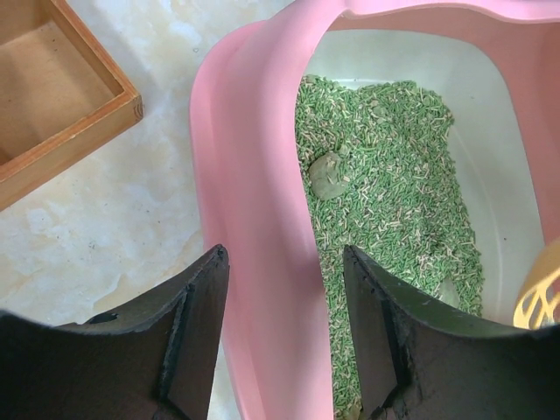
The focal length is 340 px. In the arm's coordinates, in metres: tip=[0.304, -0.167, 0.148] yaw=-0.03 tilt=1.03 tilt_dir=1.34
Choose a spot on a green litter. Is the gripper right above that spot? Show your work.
Green litter: at (399, 209)
Where the gripper would land: (286, 254)
Gap right in the picture: about 0.141 m
Gap up in the picture: about 0.039 m
Picture right, in the arm's axes = (cos(yaw), sin(yaw)) = (cos(-0.03), sin(-0.03)) = (1.000, -0.030)
Picture up, in the arm's axes = (-sin(yaw), cos(yaw)) = (0.030, 1.000)
Move = gap right * picture right + gap up * picture up = 0.141 * (1.000, -0.030) + 0.039 * (0.030, 1.000) = (0.142, 0.035) m
New position = tip + move = (0.304, -0.167) + (0.142, 0.035) = (0.446, -0.132) m
Distance to move = sqrt(0.142^2 + 0.035^2) = 0.146 m
Lined up (within 0.02 m)? 0.146 >= 0.02, so no
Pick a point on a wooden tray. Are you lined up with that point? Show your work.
Wooden tray: at (68, 100)
Where the gripper would land: (286, 254)
Gap right in the picture: about -0.123 m
Gap up in the picture: about 0.107 m
Picture right, in the arm's axes = (cos(yaw), sin(yaw)) = (cos(-0.03), sin(-0.03)) = (1.000, -0.030)
Picture up, in the arm's axes = (-sin(yaw), cos(yaw)) = (0.030, 1.000)
Move = gap right * picture right + gap up * picture up = -0.123 * (1.000, -0.030) + 0.107 * (0.030, 1.000) = (-0.120, 0.111) m
New position = tip + move = (0.304, -0.167) + (-0.120, 0.111) = (0.184, -0.056) m
Distance to move = sqrt((-0.120)^2 + 0.111^2) = 0.163 m
Lined up (within 0.02 m)? 0.163 >= 0.02, so no
